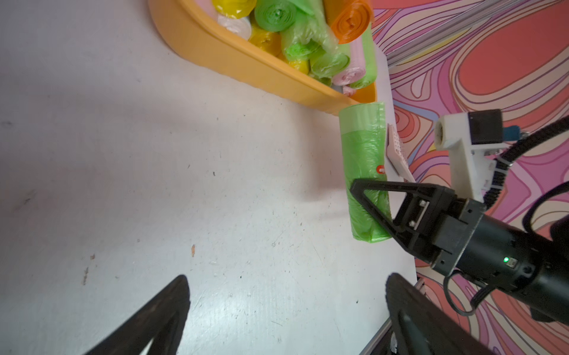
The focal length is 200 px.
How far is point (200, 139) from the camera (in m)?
0.197
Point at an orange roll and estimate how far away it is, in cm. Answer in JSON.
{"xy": [348, 14], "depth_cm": 19.6}
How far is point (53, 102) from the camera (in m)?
0.131
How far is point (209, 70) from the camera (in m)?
0.214
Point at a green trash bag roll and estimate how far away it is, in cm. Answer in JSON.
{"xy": [275, 12], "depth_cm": 19.1}
